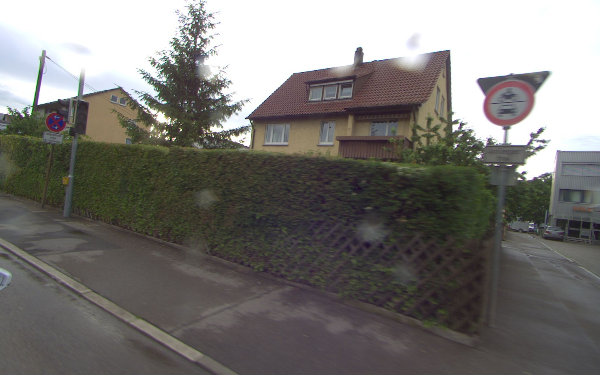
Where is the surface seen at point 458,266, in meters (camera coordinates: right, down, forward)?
(2.10, 0.90, 4.10)

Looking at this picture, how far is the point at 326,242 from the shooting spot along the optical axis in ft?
14.6

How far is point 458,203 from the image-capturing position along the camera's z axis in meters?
3.65

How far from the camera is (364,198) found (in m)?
4.18

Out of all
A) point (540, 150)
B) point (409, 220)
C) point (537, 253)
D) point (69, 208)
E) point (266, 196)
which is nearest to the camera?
point (409, 220)

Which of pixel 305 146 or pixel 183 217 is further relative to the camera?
pixel 305 146

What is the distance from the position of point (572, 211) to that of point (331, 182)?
157ft

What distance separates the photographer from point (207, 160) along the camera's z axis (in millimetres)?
5792

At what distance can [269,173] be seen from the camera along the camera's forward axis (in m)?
5.02

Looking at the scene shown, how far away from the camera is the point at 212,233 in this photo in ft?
18.8

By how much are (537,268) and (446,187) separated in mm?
9950

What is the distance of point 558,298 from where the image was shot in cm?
644

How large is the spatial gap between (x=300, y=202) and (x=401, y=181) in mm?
1516

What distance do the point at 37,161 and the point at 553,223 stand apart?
50.7m

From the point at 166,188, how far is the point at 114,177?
2198 millimetres

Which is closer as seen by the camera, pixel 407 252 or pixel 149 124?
pixel 407 252

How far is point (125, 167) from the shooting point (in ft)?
24.4

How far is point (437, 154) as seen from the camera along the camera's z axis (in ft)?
42.0

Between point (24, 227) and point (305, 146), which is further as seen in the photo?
point (305, 146)

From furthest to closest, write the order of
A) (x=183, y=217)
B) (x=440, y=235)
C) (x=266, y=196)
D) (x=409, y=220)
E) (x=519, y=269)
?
(x=519, y=269) → (x=183, y=217) → (x=266, y=196) → (x=409, y=220) → (x=440, y=235)

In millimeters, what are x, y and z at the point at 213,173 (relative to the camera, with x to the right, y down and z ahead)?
(-1629, -405, 5731)

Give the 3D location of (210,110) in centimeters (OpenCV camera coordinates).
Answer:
(-354, -318, 1198)

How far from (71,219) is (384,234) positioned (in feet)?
28.3
